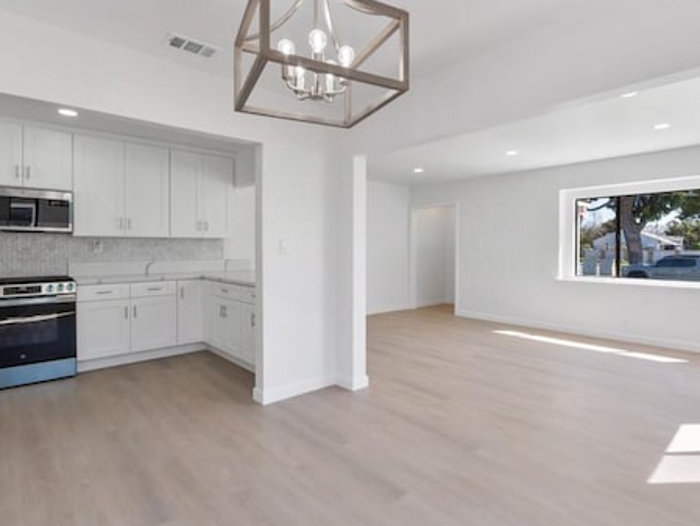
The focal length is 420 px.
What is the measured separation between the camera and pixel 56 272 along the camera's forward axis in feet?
15.1

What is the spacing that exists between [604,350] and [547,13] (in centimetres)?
407

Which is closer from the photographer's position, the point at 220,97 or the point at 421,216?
the point at 220,97

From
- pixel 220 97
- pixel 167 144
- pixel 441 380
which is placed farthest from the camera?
pixel 167 144

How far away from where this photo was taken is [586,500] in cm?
203

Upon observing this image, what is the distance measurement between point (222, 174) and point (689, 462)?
5.07 meters

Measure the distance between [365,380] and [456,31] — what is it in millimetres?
2781

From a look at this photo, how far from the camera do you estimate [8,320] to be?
384cm

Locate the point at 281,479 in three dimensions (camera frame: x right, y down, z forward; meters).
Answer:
(-0.36, 1.16, 2.32)

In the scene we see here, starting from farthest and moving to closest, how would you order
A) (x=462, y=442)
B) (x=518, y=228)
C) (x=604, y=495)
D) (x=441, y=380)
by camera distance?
(x=518, y=228) > (x=441, y=380) > (x=462, y=442) > (x=604, y=495)

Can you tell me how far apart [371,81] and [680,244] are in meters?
5.64

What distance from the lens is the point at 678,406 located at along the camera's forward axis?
3.14 m

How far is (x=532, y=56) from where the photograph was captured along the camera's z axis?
7.83 ft

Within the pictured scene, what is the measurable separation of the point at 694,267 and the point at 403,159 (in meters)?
3.91

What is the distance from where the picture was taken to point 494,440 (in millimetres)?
2676

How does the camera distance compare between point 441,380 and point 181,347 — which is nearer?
point 441,380

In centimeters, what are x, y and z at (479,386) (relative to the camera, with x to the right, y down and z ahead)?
(116, 109, 369)

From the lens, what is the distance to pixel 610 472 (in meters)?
2.27

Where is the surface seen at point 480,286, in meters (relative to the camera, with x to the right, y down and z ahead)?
(2.25, 0.39, 7.07)

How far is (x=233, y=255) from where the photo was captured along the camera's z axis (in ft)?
18.6

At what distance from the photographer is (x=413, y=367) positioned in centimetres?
431

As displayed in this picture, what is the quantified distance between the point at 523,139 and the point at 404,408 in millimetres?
3101

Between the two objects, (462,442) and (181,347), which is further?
(181,347)
